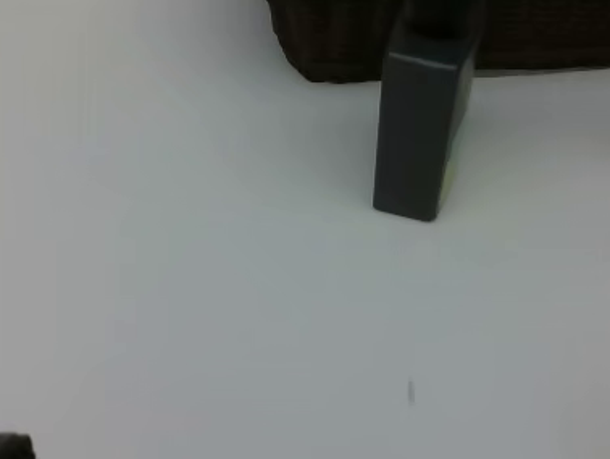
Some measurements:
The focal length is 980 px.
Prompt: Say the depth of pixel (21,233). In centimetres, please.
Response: 47.9cm

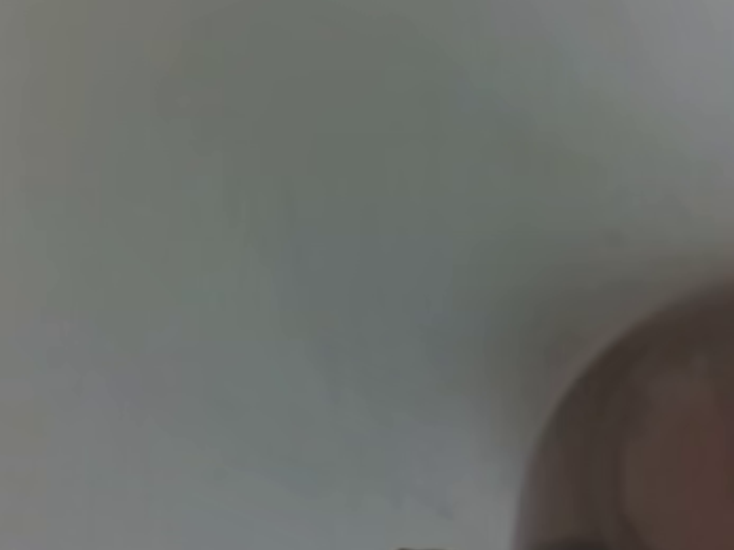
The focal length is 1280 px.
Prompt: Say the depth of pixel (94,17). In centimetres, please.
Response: 13.3cm

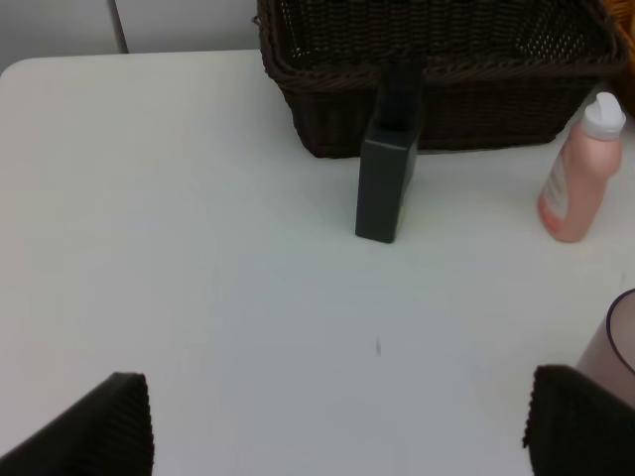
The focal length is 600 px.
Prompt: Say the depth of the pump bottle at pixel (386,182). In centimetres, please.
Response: 43.1cm

